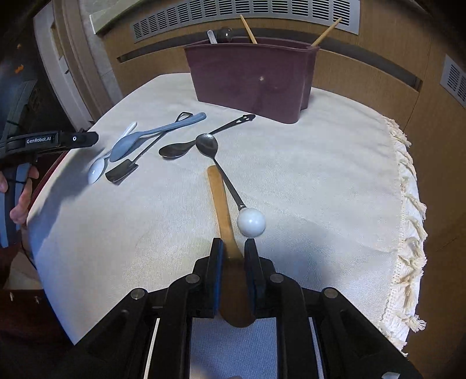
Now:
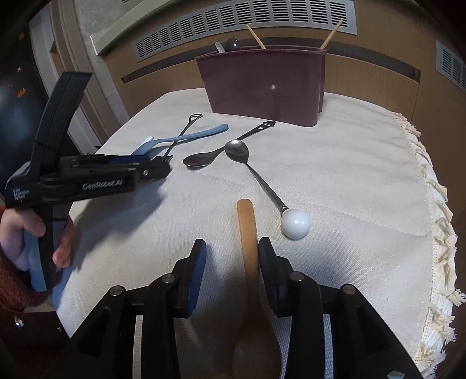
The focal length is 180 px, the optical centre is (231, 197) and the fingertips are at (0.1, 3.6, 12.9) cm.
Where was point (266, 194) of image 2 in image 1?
[227, 190]
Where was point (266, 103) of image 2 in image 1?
[250, 96]
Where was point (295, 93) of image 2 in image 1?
[277, 89]
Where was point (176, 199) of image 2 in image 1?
[148, 186]
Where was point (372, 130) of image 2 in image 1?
[356, 134]
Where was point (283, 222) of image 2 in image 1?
[239, 219]
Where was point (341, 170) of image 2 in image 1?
[311, 173]
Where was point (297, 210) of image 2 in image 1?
[254, 210]
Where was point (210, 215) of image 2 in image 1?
[175, 204]
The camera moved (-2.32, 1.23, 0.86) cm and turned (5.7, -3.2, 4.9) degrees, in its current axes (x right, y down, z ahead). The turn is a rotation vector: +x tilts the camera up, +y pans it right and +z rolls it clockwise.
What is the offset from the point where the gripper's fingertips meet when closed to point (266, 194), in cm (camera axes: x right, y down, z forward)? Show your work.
Same point in image 1: (227, 190)
Lens distortion: small
Corrected for the turn = (227, 190) rotated by (-5.7, 3.2, -4.9) degrees = (237, 208)
Shift in x = 237 - 266 = -29 px
Pixels from centre = 237 - 231 = 6 px
Depth = (focal length * move right - pixels from centre * move ahead) / shift = (180 * (-2.32) - 6 * 0.86) / (-29) = (-417.6 - 5.16) / (-29) = -422.76 / (-29) = 14.6 cm
Right of the camera = (x - centre x) * depth / focal length = (266 - 231) * 14.6 / 180 = 2.8 cm
Down from the camera = (y - centre y) * depth / focal length = (194 - 197) * 14.6 / 180 = -0.2 cm
From the fingertips = (right, down, depth) - fingertips = (2.8, -0.2, 14.6) - (0.1, 3.6, 12.9) = (2.7, -3.8, 1.7) cm
Between the fingers? no
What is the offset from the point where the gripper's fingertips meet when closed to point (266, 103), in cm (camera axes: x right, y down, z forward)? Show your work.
Same point in image 1: (250, 96)
Lens distortion: too large to triangulate
Estimated depth: about 21.5 cm
Right of the camera: about 4.7 cm
Down from the camera: about -12.7 cm
From the fingertips = (right, down, depth) - fingertips = (4.7, -12.7, 21.5) - (0.1, 3.6, 12.9) = (4.6, -16.3, 8.6) cm
Between the fingers? no
